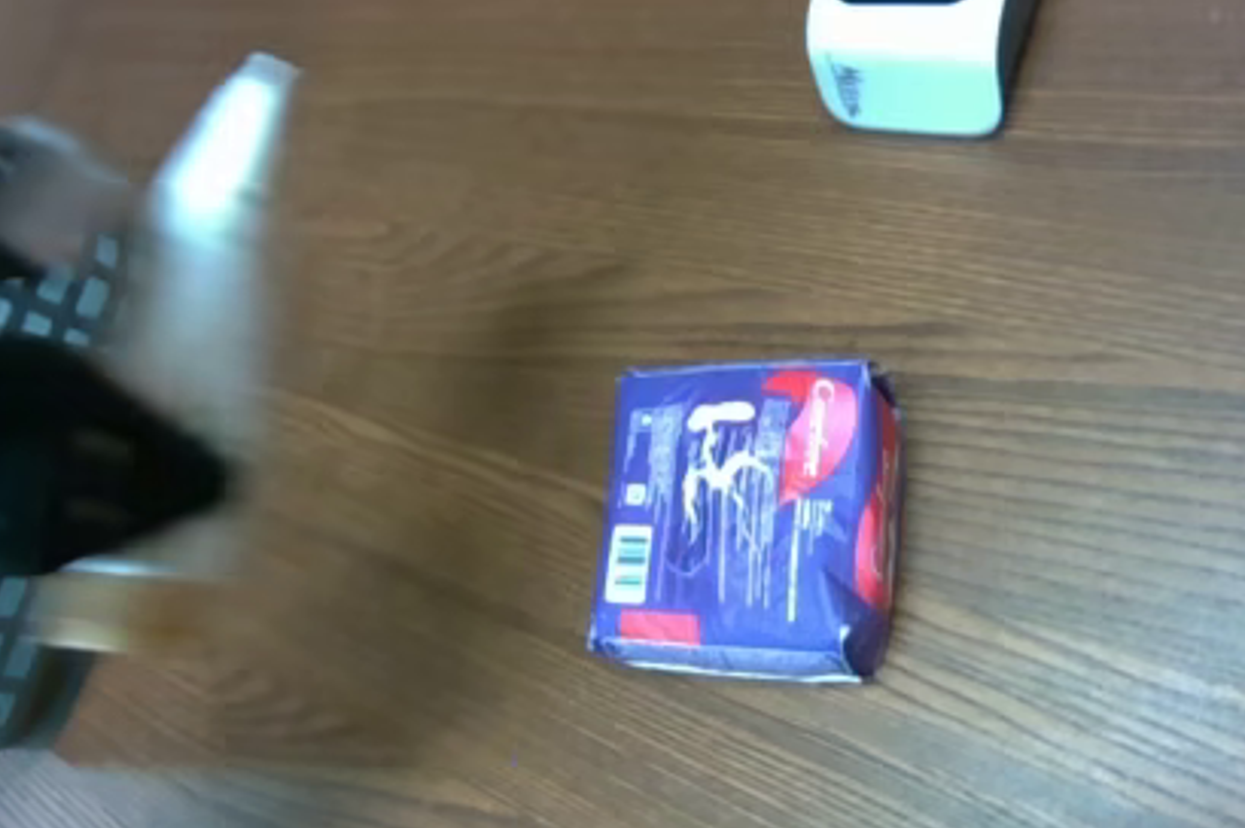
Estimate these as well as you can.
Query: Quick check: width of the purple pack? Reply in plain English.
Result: The breadth of the purple pack is about 125 mm.
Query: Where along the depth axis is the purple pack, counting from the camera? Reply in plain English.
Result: Seen from the camera, the purple pack lies at a depth of 404 mm.
